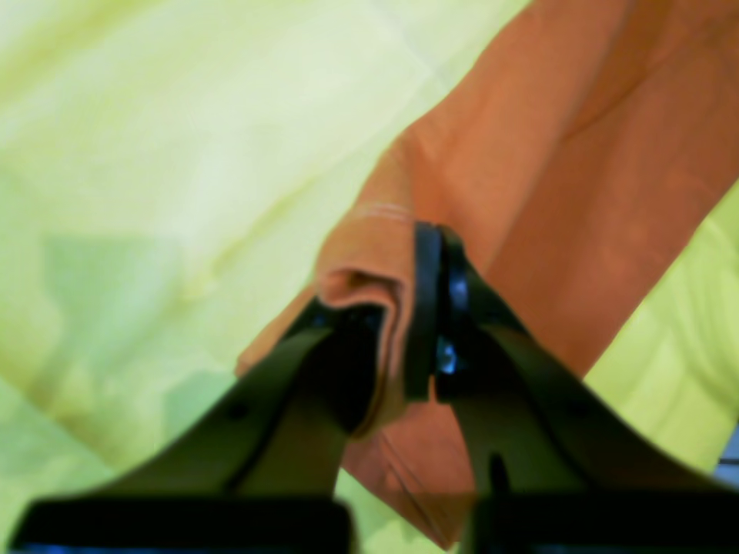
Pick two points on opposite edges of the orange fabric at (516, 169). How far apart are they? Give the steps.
Physical span ≈ 16.1 cm
Edge pixels: (436, 107), (657, 280)
Span in pixels = √((657 - 436)² + (280 - 107)²) = 281 px
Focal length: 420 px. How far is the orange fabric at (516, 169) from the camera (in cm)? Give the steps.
Depth = focal length · physical span / span in pixels = 420 · 16.1 / 281 = 24.1 cm
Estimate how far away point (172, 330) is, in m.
0.173
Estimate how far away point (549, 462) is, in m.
0.060
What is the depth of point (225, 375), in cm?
17.7
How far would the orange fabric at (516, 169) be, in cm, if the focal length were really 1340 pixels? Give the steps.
Depth = focal length · physical span / span in pixels = 1340 · 16.1 / 281 = 76.8 cm
